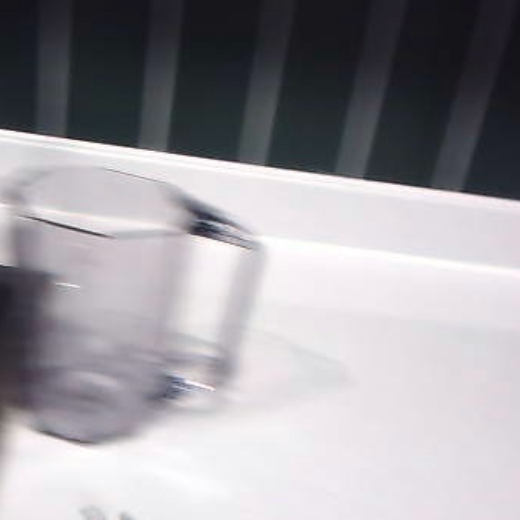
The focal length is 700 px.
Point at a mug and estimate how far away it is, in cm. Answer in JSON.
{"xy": [120, 302], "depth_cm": 27.7}
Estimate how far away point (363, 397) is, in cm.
36.7
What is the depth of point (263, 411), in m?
0.343
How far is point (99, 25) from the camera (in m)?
0.493
